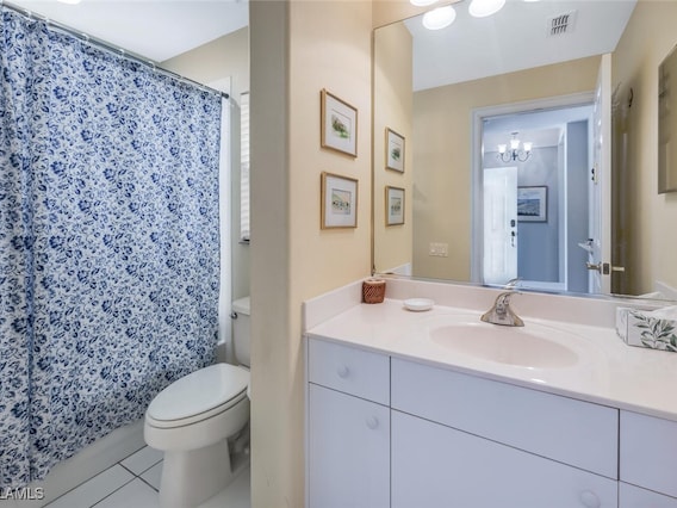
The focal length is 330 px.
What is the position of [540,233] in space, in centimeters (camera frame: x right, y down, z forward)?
(80, -8, 130)

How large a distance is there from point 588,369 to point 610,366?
0.07 meters

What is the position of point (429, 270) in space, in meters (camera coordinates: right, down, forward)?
(0.41, 0.07, 1.50)

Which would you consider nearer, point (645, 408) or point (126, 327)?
point (645, 408)

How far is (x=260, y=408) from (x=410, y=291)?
78cm

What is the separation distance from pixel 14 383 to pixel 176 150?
1.30 metres

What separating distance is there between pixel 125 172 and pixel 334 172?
44.9 inches

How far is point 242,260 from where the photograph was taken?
223 cm

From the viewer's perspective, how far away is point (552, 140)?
1.29 metres

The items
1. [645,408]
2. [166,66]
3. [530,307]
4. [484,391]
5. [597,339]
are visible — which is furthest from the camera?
[166,66]

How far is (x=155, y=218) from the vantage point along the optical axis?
5.99ft

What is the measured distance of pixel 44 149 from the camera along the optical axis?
1400 millimetres

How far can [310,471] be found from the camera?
3.78ft

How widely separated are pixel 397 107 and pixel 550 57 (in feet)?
2.04

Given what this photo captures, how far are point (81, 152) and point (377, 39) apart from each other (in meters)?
1.45

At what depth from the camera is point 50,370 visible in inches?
56.0

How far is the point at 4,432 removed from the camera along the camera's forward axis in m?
1.28

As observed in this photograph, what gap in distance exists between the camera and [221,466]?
1557 millimetres

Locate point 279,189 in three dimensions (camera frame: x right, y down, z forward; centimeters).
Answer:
(-19, -21, 107)

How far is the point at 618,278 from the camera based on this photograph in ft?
3.77

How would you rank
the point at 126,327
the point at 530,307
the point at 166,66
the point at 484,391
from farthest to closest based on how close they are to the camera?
the point at 166,66, the point at 126,327, the point at 530,307, the point at 484,391

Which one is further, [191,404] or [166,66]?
[166,66]

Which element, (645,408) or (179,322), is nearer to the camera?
(645,408)
